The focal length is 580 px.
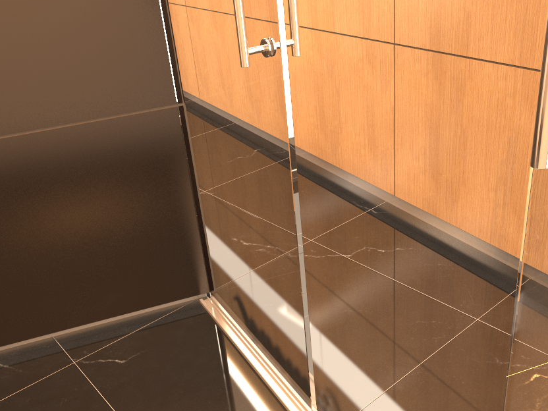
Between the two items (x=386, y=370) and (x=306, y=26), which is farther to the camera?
(x=306, y=26)

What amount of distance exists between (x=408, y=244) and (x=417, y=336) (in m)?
0.73

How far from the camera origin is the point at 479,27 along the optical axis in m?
2.41

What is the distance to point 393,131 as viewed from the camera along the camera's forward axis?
10.2 ft

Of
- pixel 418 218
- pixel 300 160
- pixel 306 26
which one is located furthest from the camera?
pixel 300 160

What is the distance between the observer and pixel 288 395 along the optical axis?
209cm

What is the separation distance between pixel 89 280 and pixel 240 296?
67 cm

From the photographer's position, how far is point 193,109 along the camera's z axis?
2122 mm

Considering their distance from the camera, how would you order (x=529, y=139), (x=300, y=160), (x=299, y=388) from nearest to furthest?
1. (x=299, y=388)
2. (x=529, y=139)
3. (x=300, y=160)

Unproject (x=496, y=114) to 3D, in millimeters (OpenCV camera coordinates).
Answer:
(934, -379, 2462)

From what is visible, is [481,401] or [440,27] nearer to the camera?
[481,401]

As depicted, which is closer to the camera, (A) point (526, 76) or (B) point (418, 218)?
(A) point (526, 76)

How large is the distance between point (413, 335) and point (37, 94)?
170 centimetres

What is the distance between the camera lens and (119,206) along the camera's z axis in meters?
2.36

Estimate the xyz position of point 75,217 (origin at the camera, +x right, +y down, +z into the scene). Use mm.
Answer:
(-791, 46, 2321)

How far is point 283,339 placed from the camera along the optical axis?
1994mm

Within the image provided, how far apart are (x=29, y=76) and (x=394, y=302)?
1.71m

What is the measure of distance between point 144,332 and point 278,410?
0.77 metres

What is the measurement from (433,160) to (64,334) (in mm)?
1914

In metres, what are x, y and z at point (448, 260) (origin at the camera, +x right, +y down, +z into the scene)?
(0.84, 0.26, 2.81)

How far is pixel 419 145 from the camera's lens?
2955 millimetres

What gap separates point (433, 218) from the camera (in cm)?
310

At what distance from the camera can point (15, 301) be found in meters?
2.38
